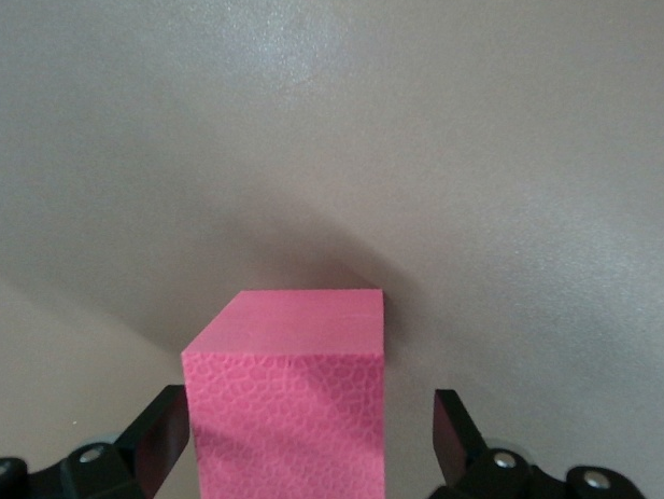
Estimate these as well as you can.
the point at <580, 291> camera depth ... 6.6 inches
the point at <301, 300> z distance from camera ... 6.5 inches
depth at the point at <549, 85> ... 5.9 inches
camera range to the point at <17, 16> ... 6.3 inches
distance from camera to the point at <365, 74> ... 6.1 inches
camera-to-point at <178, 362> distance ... 7.5 inches
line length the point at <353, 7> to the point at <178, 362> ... 6.5 inches
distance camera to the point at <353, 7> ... 5.9 inches
